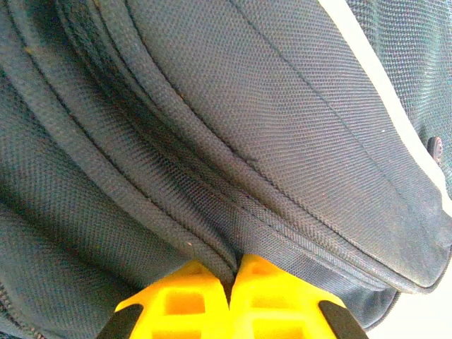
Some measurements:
Is the bag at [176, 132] within 30 millimeters of the gripper's line of approach? Yes or no?
=> no
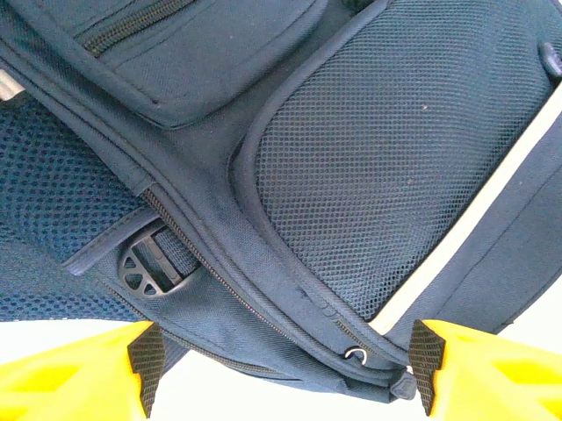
Is the zipper at [118, 31] within 40 millimeters of the gripper's line of approach? Yes or no?
=> no
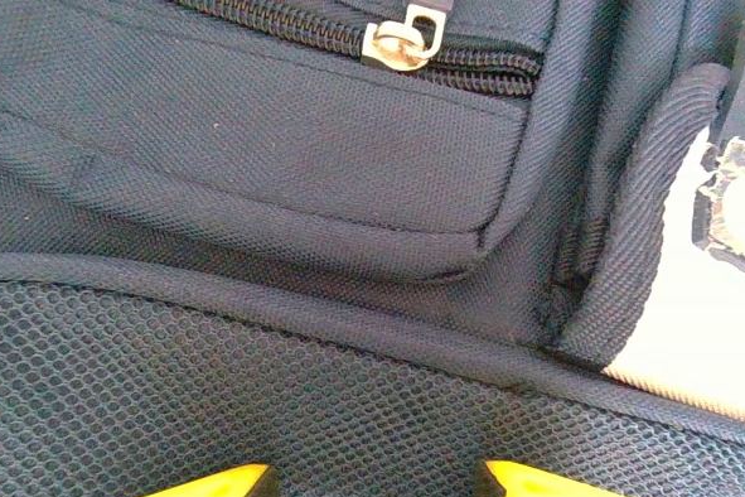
Is the silver zip slider within 40 millimeters of the gripper's line of approach? Yes or no?
=> no
